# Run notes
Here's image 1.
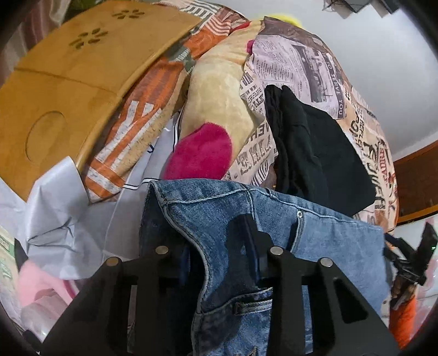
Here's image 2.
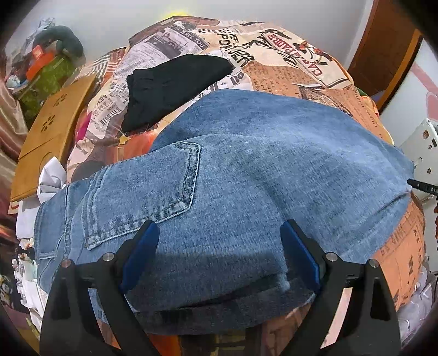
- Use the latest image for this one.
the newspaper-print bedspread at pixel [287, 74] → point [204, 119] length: 259 mm
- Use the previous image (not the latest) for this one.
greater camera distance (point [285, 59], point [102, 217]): point [285, 59]
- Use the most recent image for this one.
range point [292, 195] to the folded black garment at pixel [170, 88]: 332 mm
